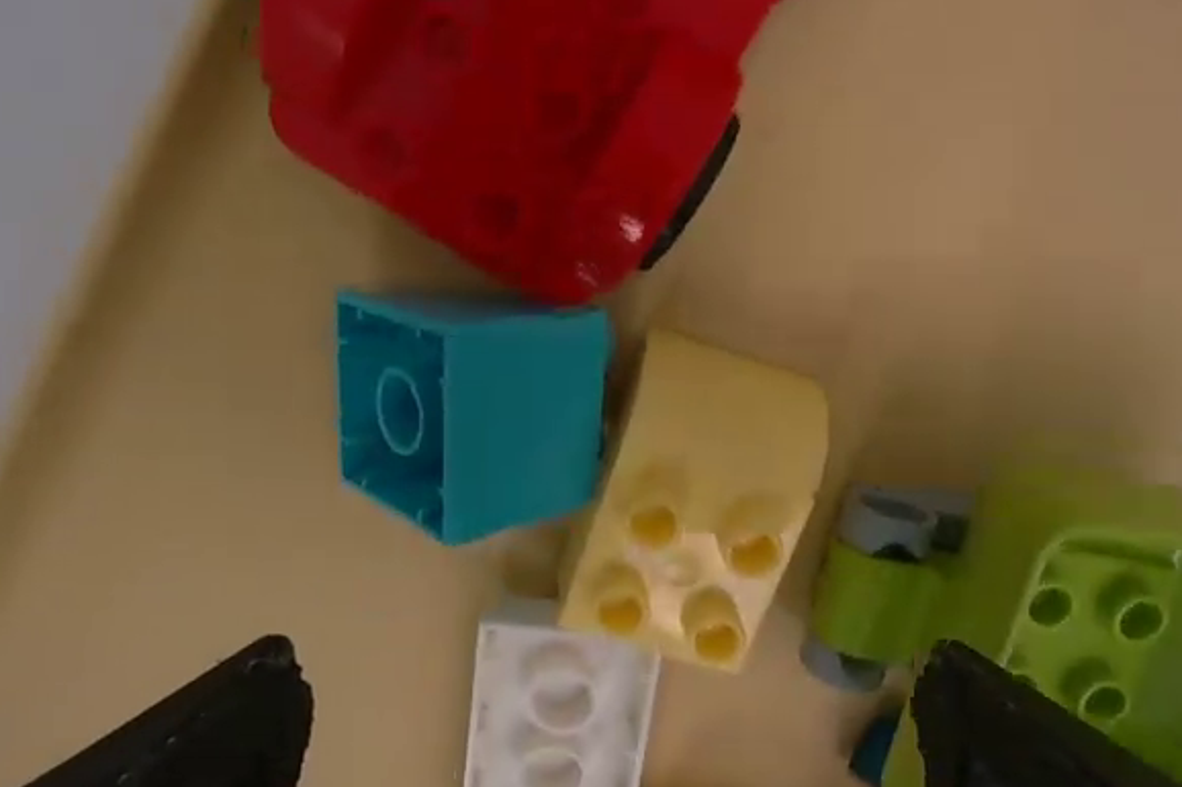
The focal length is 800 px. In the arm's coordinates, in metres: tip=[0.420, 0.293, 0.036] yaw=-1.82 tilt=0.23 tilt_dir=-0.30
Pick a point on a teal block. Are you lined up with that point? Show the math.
Teal block: at (475, 413)
Where the gripper would land: (605, 562)
Offset right in the picture ~ -0.017 m
Offset up in the picture ~ 0.028 m
Picture right, in the arm's axes = (cos(yaw), sin(yaw)) = (cos(-1.82), sin(-1.82)) = (-0.247, -0.969)
Picture up, in the arm's axes = (-sin(yaw), cos(yaw)) = (0.969, -0.247)
Move = offset right * picture right + offset up * picture up = -0.017 * (-0.247, -0.969) + 0.028 * (0.969, -0.247) = (0.031, 0.010) m
Goal = tip + move = (0.420, 0.293) + (0.031, 0.010) = (0.451, 0.303) m
Distance to move = sqrt(0.031**2 + 0.010**2) = 0.033 m
Lined up (within 0.02 m)? 0.033 >= 0.02, so no
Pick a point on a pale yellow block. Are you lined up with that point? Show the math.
Pale yellow block: at (694, 497)
Where the gripper would land: (605, 562)
Offset right in the picture ~ 0.015 m
Offset up in the picture ~ 0.011 m
Picture right, in the arm's axes = (cos(yaw), sin(yaw)) = (cos(-1.82), sin(-1.82)) = (-0.247, -0.969)
Picture up, in the arm's axes = (-sin(yaw), cos(yaw)) = (0.969, -0.247)
Move = offset right * picture right + offset up * picture up = 0.015 * (-0.247, -0.969) + 0.011 * (0.969, -0.247) = (0.007, -0.017) m
Goal = tip + move = (0.420, 0.293) + (0.007, -0.017) = (0.427, 0.276) m
Distance to move = sqrt(0.007**2 + (-0.017)**2) = 0.018 m
Lined up (within 0.02 m)? 0.018 < 0.02, so yes
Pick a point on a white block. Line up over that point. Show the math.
White block: at (557, 743)
Where the gripper would land: (605, 562)
Offset right in the picture ~ -0.009 m
Offset up in the picture ~ -0.042 m
Picture right, in the arm's axes = (cos(yaw), sin(yaw)) = (cos(-1.82), sin(-1.82)) = (-0.247, -0.969)
Picture up, in the arm's axes = (-sin(yaw), cos(yaw)) = (0.969, -0.247)
Move = offset right * picture right + offset up * picture up = -0.009 * (-0.247, -0.969) + (-0.042) * (0.969, -0.247) = (-0.038, 0.019) m
Goal = tip + move = (0.420, 0.293) + (-0.038, 0.019) = (0.382, 0.312) m
Distance to move = sqrt((-0.038)**2 + 0.019**2) = 0.042 m
Already lined up (within 0.02 m)? 0.042 >= 0.02, so no
